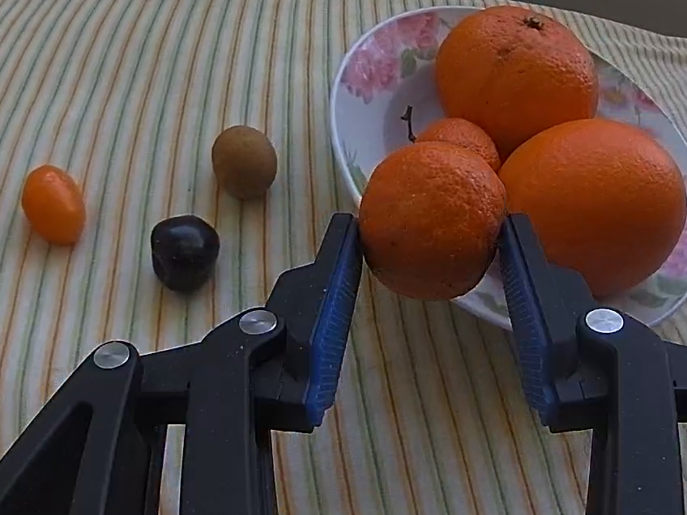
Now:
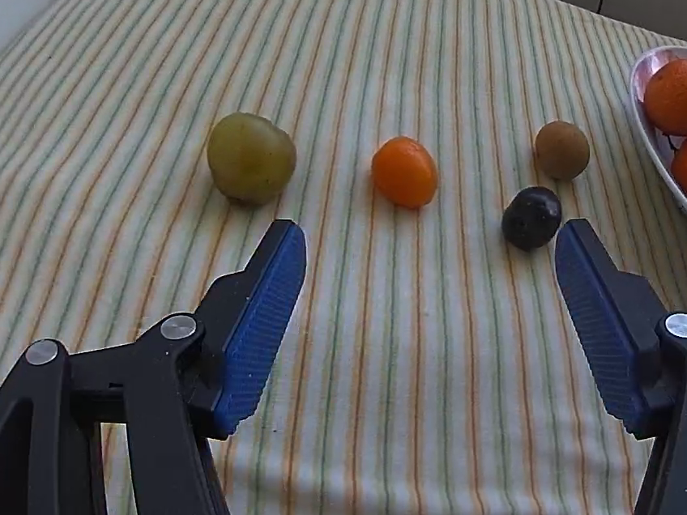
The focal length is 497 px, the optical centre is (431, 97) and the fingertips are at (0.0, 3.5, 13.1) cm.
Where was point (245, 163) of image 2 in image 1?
out of view
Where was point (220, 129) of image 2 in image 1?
out of view
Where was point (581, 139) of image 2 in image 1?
[263, 147]
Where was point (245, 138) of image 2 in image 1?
out of view
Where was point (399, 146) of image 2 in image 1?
[43, 176]
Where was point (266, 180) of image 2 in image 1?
out of view
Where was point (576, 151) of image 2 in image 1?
[257, 162]
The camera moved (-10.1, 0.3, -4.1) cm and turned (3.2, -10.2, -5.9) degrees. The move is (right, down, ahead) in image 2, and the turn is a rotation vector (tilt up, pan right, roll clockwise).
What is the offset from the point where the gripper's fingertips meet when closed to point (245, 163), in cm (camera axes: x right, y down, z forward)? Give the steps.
In image 1: out of view, so can't triangulate
Depth ~ 16.1 cm
Right of the camera ~ -6.4 cm
Down from the camera ~ 2.3 cm
Offset = (right, down, depth) - fingertips = (-6.4, 2.3, 16.1) - (0.0, 3.5, 13.1) = (-6.4, -1.2, 3.0) cm
If I closed now, would that point be between the fingertips? no
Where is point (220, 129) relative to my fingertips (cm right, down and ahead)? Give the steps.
In image 1: out of view, so can't triangulate
Depth ~ 16.6 cm
Right of the camera ~ -7.5 cm
Down from the camera ~ 1.1 cm
Offset = (right, down, depth) - fingertips = (-7.5, 1.1, 16.6) - (0.0, 3.5, 13.1) = (-7.5, -2.4, 3.5) cm
If I closed now, would that point be between the fingertips? no
